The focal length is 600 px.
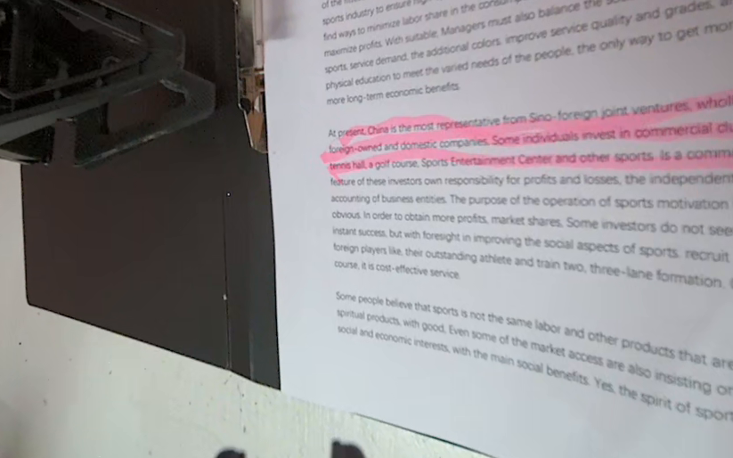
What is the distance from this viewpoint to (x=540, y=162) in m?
0.211

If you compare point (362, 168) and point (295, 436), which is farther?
point (295, 436)

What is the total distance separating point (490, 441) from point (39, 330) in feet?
1.166

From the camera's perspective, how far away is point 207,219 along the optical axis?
1.020 feet

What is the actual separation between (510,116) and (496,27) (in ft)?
0.098

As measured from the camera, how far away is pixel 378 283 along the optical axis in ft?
0.832

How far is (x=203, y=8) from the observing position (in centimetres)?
29.5

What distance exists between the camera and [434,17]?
0.224 m

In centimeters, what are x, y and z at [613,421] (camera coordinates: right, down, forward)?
(7.5, 5.5, 21.1)

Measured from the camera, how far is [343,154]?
0.256m

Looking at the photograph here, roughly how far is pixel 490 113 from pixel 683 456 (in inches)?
4.41

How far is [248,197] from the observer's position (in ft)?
0.956

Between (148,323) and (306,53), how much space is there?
187mm

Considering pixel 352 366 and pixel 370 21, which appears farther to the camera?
pixel 352 366

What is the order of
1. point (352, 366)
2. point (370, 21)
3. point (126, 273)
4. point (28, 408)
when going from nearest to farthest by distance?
point (370, 21)
point (352, 366)
point (126, 273)
point (28, 408)

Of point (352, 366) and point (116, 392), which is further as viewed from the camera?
point (116, 392)

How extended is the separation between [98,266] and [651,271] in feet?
1.046

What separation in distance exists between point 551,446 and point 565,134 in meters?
0.098

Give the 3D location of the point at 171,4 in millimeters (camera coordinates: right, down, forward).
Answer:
(-109, -117, 309)

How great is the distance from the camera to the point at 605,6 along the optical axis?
0.193m

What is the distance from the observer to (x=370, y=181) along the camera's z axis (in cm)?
24.9

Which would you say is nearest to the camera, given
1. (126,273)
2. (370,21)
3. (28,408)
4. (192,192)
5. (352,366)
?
(370,21)

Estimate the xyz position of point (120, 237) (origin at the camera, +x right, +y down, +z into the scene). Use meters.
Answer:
(-0.155, 0.004, 0.361)
